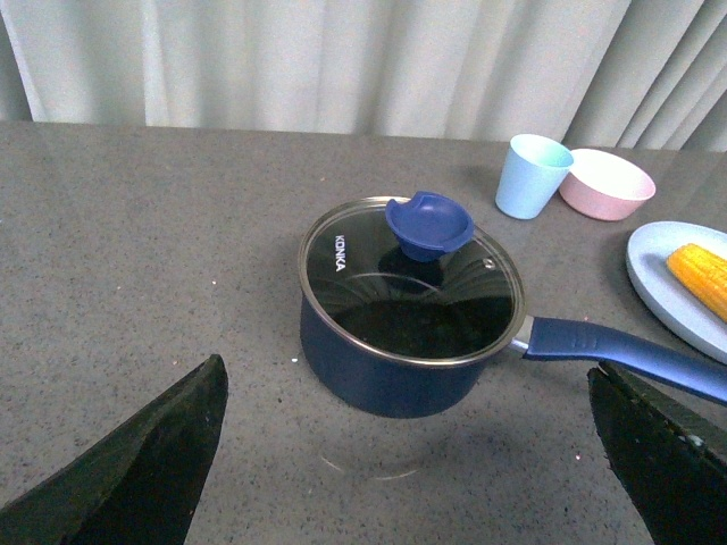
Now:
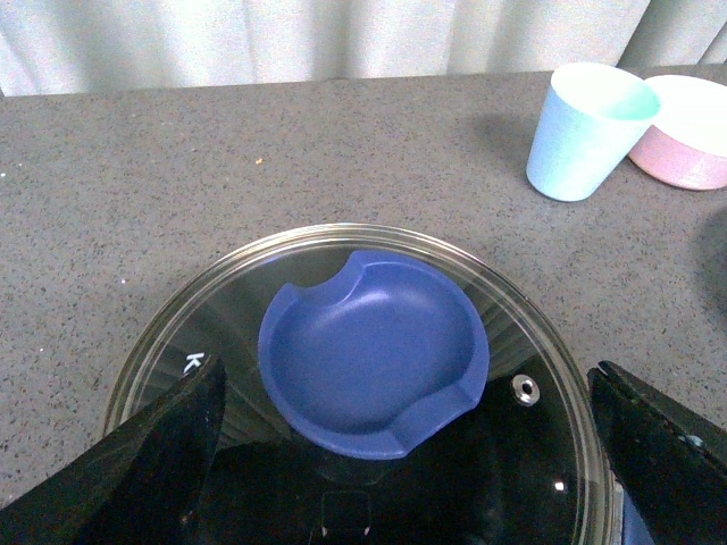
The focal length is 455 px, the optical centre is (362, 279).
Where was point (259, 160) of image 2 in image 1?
[322, 179]
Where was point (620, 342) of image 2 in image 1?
[548, 295]
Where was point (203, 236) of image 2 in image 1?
[292, 218]
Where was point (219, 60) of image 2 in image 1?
[294, 115]
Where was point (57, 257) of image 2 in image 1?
[202, 221]
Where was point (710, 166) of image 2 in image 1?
[610, 204]
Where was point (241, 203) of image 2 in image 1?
[314, 202]
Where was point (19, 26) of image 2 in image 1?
[174, 84]
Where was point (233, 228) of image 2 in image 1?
[310, 215]
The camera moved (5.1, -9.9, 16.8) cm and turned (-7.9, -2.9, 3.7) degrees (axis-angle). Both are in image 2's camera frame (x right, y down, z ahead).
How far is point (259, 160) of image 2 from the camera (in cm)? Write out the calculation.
In image 1: (322, 179)
Lens distortion: small
Without the rotation = (322, 179) rotated by (7.9, 2.9, -3.7) degrees = (335, 113)
Disparity in x = 335 - 259 = 76 px
Pixels from centre = 335 - 362 = -27 px
Depth = (focal length · move right - pixels from centre · move ahead) / disparity = (455 · 5.1 - (-27) · 16.8) / 76 = (2320.5 - (-453.6)) / 76 = 2774.1 / 76 = 36.5 cm
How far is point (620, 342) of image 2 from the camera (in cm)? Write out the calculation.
In image 1: (548, 295)
Lens distortion: small
Without the rotation = (548, 295) rotated by (7.9, 2.9, -3.7) degrees = (575, 219)
Disparity in y = 219 - 342 = -123 px
Pixels from centre = 219 - 279 = -60 px
Depth = (focal length · move down - pixels from centre · move ahead) / disparity = (455 · (-9.9) - (-60) · 16.8) / (-123) = (-4504.5 - (-1008)) / (-123) = -3496.5 / (-123) = 28.4 cm
